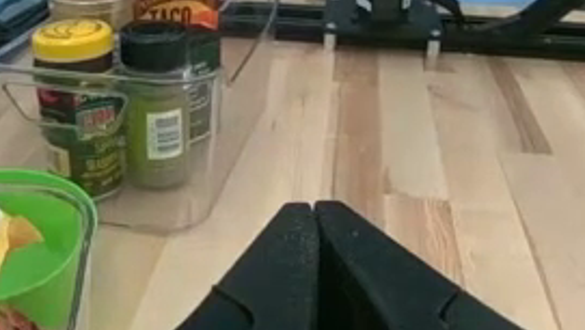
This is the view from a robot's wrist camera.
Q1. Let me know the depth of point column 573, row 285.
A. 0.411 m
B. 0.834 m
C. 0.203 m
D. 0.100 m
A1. A

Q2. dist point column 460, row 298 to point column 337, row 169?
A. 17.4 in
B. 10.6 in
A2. A

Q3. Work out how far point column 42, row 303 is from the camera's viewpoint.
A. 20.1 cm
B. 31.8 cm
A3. B

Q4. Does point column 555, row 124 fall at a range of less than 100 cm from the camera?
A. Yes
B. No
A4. A

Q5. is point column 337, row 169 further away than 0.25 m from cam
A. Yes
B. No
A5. A

